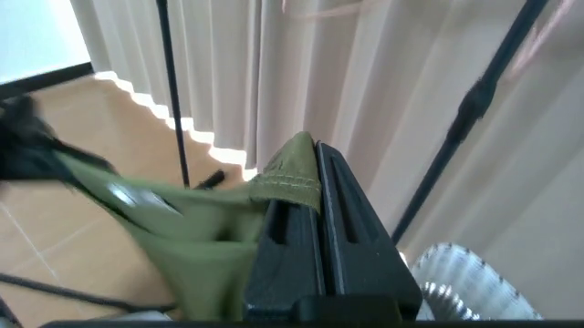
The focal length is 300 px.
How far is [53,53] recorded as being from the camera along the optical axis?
1.59 metres

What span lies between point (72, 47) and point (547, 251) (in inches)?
89.44

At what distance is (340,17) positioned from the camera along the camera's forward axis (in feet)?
2.34

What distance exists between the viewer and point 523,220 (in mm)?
757

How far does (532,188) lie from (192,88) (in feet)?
3.71

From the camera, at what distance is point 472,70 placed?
24.80 inches

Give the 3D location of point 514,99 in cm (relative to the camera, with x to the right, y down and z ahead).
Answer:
(46.5, -14.0, 61.6)

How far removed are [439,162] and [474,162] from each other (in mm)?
244

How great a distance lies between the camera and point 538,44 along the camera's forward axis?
0.55m

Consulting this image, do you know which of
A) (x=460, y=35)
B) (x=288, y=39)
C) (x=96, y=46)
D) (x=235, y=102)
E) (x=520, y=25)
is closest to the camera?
(x=520, y=25)

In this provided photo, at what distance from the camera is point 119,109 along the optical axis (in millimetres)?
1530

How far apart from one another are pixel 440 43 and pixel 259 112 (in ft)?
2.01

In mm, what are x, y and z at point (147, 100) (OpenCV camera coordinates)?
(-721, -330, 1481)

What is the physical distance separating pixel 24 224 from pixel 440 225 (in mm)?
1425

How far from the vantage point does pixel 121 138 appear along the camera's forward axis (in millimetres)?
1391

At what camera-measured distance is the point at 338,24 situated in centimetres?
72.9

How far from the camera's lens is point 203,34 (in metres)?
1.00

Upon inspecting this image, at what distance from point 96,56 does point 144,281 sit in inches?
47.23

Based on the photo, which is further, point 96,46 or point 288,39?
point 96,46

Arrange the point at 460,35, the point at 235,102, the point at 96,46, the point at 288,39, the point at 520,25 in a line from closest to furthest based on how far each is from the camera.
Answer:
the point at 520,25, the point at 460,35, the point at 288,39, the point at 235,102, the point at 96,46

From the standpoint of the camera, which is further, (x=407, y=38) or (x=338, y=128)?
(x=338, y=128)

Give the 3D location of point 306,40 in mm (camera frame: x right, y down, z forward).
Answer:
(41, -346, 814)
